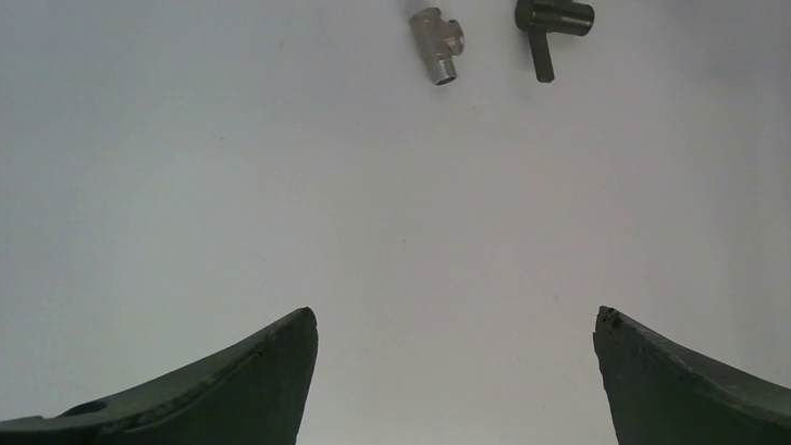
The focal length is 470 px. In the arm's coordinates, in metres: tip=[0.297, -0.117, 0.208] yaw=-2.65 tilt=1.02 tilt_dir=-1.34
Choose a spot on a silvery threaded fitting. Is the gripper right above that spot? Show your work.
Silvery threaded fitting: at (436, 33)
Where the gripper would land: (350, 309)
Offset right in the picture ≈ 0.057 m
Offset up in the picture ≈ 0.206 m
Picture right, in the arm's axes = (cos(yaw), sin(yaw)) = (cos(-2.65), sin(-2.65)) = (-0.882, -0.472)
Picture up, in the arm's axes = (-sin(yaw), cos(yaw)) = (0.472, -0.882)
Move = offset right * picture right + offset up * picture up = 0.057 * (-0.882, -0.472) + 0.206 * (0.472, -0.882) = (0.047, -0.209) m
New position = tip + move = (0.297, -0.117) + (0.047, -0.209) = (0.344, -0.326) m
Distance to move = sqrt(0.047^2 + (-0.209)^2) = 0.214 m
Lined up (within 0.02 m)? 0.214 >= 0.02, so no
